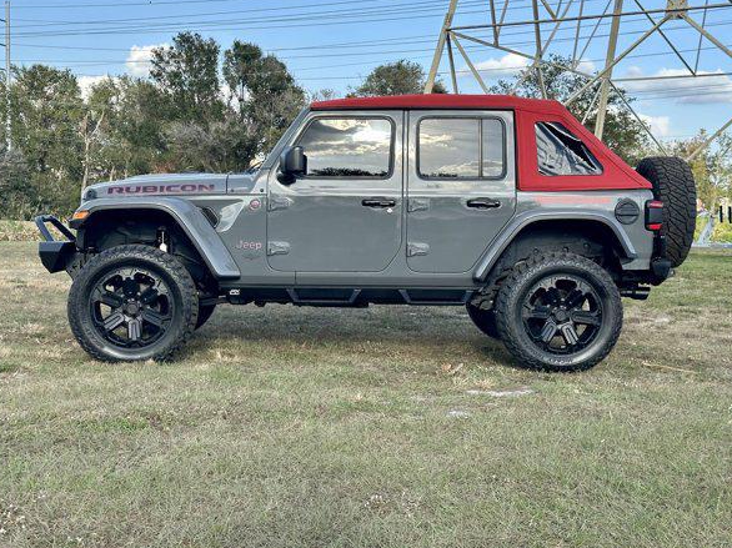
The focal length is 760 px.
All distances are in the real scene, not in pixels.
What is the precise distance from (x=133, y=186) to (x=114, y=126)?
5005 cm

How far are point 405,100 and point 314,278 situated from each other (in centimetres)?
147

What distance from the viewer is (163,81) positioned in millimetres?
45663

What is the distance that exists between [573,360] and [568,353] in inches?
2.9

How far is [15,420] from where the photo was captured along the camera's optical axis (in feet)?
12.7

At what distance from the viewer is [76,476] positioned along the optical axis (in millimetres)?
3152

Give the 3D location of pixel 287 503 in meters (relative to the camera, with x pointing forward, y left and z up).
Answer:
(2.93, 0.30, -0.88)

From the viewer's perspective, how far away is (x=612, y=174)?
552cm

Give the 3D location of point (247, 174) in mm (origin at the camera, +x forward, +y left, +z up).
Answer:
(5656, 876, 742)

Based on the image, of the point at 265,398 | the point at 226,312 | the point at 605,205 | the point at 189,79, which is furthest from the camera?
the point at 189,79

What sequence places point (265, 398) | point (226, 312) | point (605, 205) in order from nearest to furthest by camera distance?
point (265, 398) → point (605, 205) → point (226, 312)

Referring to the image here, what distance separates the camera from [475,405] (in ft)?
14.8

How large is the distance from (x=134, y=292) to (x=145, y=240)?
49 cm

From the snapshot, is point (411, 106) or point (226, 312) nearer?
point (411, 106)

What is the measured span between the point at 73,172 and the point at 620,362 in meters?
49.2

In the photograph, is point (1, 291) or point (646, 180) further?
point (1, 291)

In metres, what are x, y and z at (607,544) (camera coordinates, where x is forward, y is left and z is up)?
(2.65, -0.84, -0.94)

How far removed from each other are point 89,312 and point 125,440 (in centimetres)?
219

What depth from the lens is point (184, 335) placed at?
5499 millimetres

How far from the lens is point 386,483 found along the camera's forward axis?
3145 millimetres

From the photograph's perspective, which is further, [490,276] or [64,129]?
[64,129]

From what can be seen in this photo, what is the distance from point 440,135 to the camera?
18.3 ft

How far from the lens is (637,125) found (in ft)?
87.8
